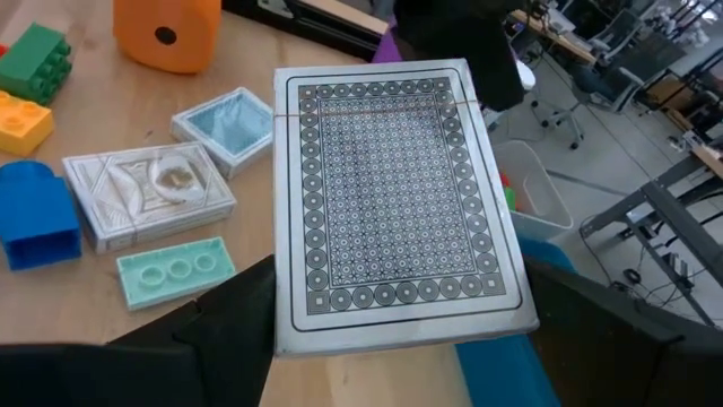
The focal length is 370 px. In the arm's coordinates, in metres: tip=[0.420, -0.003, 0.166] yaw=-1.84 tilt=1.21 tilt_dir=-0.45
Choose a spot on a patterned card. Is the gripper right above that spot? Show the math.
Patterned card: at (389, 198)
Spot straight below the gripper: (399, 266)
Error right in the picture ≈ -0.010 m
Error up in the picture ≈ 0.011 m
Picture right, in the arm's axes = (cos(yaw), sin(yaw)) = (cos(-1.84), sin(-1.84)) = (-0.266, -0.964)
Picture up, in the arm's axes = (-sin(yaw), cos(yaw)) = (0.964, -0.266)
Move = error right × picture right + error up × picture up = -0.010 × (-0.266, -0.964) + 0.011 × (0.964, -0.266) = (0.013, 0.007) m
Target = tip + move = (0.420, -0.003) + (0.013, 0.007) = (0.433, 0.004) m
Distance to move = √(0.013² + 0.007²) = 0.015 m
Lined up (within 0.02 m)? 0.015 < 0.02, so yes
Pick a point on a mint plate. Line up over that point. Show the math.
Mint plate: at (175, 271)
Spot straight below the gripper: (399, 266)
Error right in the picture ≈ -0.074 m
Error up in the picture ≈ 0.070 m
Picture right, in the arm's axes = (cos(yaw), sin(yaw)) = (cos(-1.84), sin(-1.84)) = (-0.266, -0.964)
Picture up, in the arm's axes = (-sin(yaw), cos(yaw)) = (0.964, -0.266)
Move = error right × picture right + error up × picture up = -0.074 × (-0.266, -0.964) + 0.070 × (0.964, -0.266) = (0.087, 0.053) m
Target = tip + move = (0.420, -0.003) + (0.087, 0.053) = (0.507, 0.050) m
Distance to move = √(0.087² + 0.053²) = 0.102 m
Lined up before the move (within 0.02 m)? 0.102 ≥ 0.02, so no
